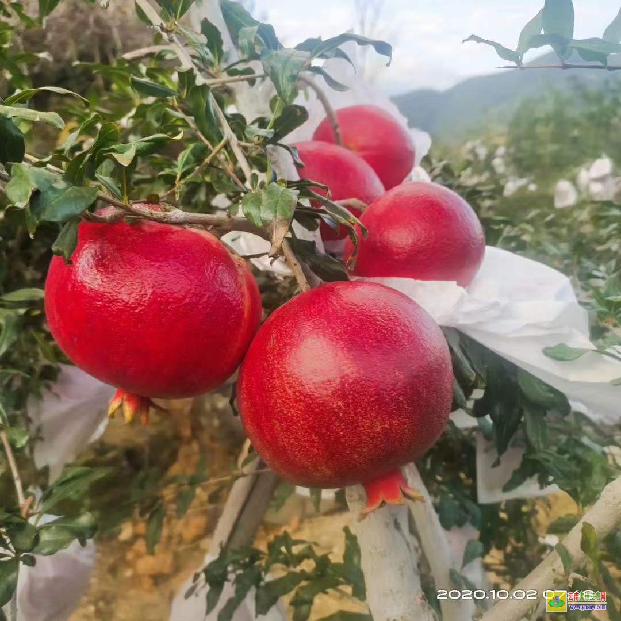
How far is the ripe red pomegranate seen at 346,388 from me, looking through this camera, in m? 0.389
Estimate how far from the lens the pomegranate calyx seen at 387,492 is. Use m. 0.421
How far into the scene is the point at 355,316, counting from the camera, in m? 0.401
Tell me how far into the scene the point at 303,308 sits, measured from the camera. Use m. 0.410
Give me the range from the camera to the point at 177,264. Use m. 0.403
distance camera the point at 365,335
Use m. 0.396
